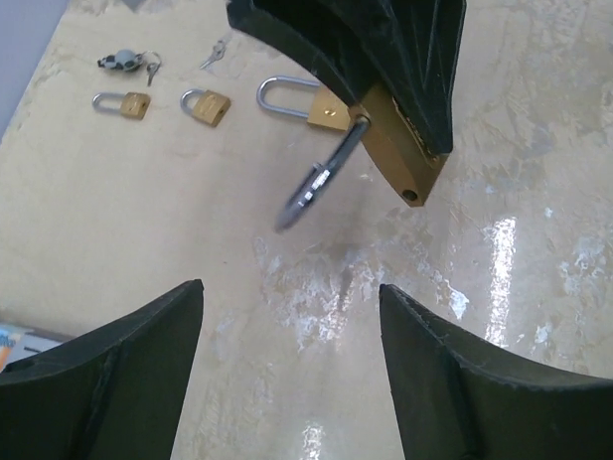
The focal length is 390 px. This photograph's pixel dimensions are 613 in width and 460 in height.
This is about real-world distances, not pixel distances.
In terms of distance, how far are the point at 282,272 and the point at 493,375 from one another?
307 mm

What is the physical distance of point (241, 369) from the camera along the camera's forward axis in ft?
1.137

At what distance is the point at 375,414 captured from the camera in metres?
0.316

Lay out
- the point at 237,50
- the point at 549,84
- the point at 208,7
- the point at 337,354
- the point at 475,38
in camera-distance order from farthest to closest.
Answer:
the point at 208,7, the point at 237,50, the point at 475,38, the point at 549,84, the point at 337,354

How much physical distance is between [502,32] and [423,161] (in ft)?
1.030

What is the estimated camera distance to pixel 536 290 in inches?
12.77

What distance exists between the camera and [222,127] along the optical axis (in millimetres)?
435

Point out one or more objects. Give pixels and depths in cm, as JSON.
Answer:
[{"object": "key", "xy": [218, 53], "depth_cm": 47.1}, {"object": "padlock", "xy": [404, 153], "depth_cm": 19.1}]

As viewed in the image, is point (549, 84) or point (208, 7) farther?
point (208, 7)

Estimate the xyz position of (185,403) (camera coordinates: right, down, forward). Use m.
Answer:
(-0.109, 0.156, 0.346)

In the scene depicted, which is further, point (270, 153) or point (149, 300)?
point (270, 153)

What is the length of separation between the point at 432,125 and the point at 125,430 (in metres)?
0.178

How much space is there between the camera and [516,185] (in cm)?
35.6

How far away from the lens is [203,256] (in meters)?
0.388

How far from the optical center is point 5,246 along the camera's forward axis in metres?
0.434

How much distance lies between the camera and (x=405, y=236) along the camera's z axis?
359 millimetres

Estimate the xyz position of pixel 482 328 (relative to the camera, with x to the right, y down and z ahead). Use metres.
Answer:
(0.148, 0.083, 0.323)

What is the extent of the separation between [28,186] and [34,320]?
16.3cm
